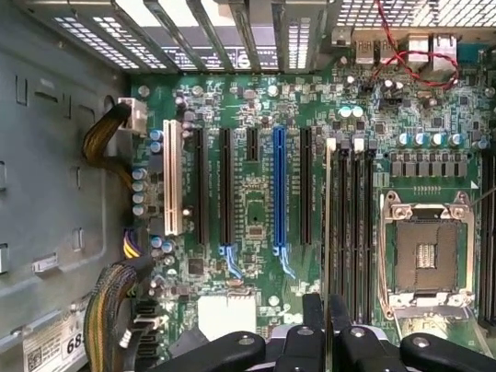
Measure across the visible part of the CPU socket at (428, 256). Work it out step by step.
Real span ≈ 8.1 cm
Opposite edges: (427, 203), (430, 305)
Apparent span = √((430 − 427)² + (305 − 203)²) = 102 px
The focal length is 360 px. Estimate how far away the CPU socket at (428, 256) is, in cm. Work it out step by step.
Distance = focal length × real span ÷ apparent span = 360 × 8.1 ÷ 102 = 28.6 cm
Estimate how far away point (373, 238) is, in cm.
28.5
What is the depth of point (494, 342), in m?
0.290
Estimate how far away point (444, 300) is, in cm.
28.7
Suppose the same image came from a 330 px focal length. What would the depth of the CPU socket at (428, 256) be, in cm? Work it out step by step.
Distance = focal length × real span ÷ apparent span = 330 × 8.1 ÷ 102 = 26.2 cm
